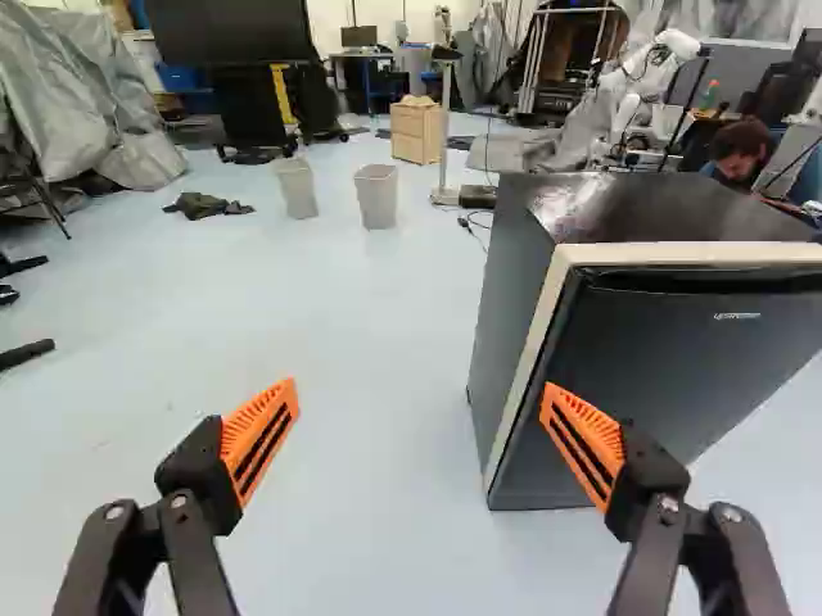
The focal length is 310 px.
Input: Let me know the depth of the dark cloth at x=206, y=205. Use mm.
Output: around 2367 millimetres
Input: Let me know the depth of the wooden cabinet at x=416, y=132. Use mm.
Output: around 3235 millimetres
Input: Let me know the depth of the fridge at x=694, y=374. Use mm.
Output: around 475 millimetres
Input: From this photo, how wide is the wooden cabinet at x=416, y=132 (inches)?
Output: around 21.6 inches
